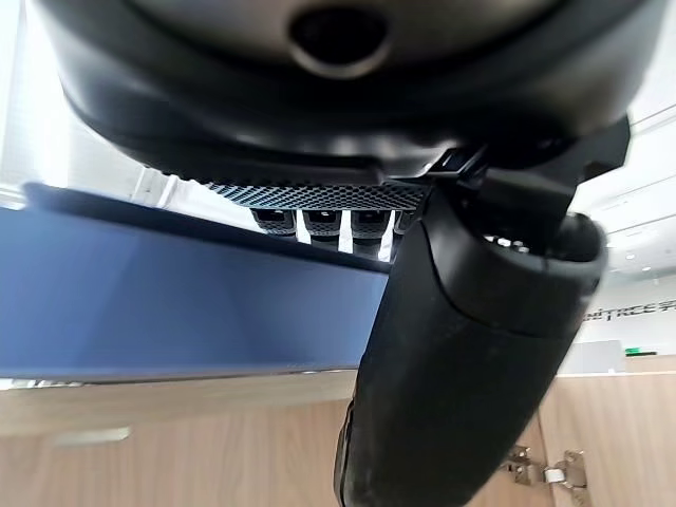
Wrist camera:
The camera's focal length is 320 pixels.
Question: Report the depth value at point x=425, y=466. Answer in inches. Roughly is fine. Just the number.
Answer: 3

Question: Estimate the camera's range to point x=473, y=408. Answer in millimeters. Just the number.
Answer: 67

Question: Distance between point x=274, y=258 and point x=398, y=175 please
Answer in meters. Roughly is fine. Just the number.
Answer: 0.05

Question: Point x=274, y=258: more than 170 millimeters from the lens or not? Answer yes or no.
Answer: no

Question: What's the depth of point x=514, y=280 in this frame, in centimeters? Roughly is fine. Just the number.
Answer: 5

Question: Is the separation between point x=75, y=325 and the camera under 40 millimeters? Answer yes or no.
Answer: no

